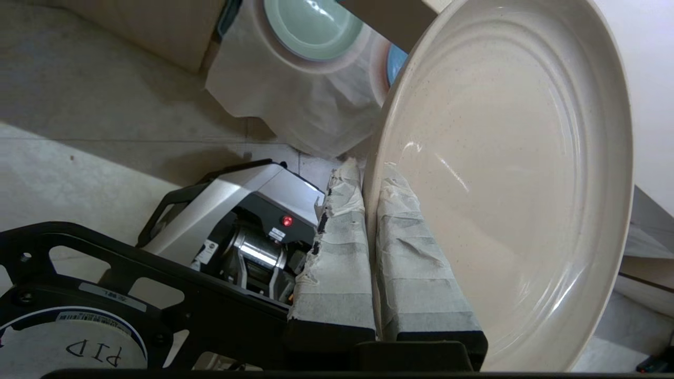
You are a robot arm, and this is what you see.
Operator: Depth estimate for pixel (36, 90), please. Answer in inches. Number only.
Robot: 33.7
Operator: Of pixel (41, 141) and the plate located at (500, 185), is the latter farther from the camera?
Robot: no
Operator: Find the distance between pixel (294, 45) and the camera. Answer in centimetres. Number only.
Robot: 62.5
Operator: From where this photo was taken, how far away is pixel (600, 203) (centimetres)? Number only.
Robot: 19.9
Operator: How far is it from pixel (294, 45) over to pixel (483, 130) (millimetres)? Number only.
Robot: 530
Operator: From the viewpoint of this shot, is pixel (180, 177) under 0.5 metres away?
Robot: no
